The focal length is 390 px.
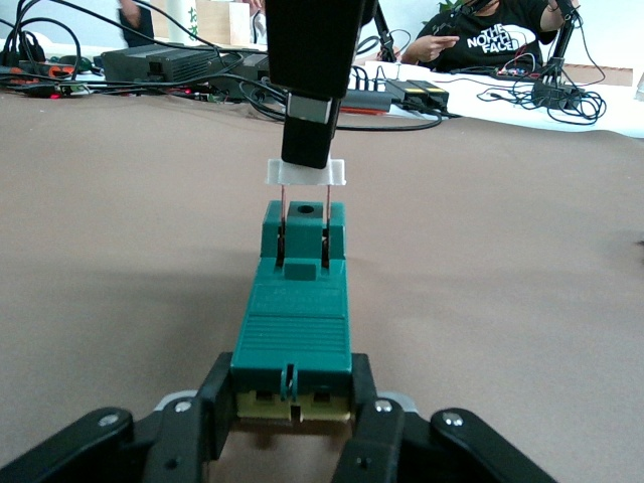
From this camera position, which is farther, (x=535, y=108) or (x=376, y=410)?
(x=535, y=108)

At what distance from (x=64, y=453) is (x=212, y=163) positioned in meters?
0.323

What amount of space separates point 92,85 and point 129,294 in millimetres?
553

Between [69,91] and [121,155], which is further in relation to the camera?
[69,91]

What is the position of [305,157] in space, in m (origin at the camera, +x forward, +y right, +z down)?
(0.181, -0.009, -0.041)

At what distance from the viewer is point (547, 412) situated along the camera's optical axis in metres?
0.160

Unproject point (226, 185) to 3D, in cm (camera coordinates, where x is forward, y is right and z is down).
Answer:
(34.1, -8.6, -5.3)

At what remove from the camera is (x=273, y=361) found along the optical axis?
5.44 inches

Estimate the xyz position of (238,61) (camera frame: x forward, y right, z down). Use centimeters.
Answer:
(65.8, -14.6, -31.2)

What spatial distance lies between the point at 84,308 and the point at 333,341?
0.137 m

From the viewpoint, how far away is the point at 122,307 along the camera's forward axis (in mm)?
201

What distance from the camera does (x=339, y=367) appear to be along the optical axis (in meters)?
0.137

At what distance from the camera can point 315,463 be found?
0.137 metres

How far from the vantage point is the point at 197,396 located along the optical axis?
0.124 metres

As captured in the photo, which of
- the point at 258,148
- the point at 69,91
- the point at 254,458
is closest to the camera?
the point at 254,458

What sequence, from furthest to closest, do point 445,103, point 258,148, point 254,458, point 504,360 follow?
point 445,103
point 258,148
point 504,360
point 254,458

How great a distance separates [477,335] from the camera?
0.645ft

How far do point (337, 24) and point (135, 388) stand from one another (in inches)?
6.29

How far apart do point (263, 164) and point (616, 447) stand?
337 mm

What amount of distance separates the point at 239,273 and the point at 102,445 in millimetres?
137

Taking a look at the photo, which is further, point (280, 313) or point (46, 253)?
point (46, 253)

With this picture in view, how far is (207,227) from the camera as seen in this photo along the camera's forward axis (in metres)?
0.276

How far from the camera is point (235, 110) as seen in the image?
0.579 metres
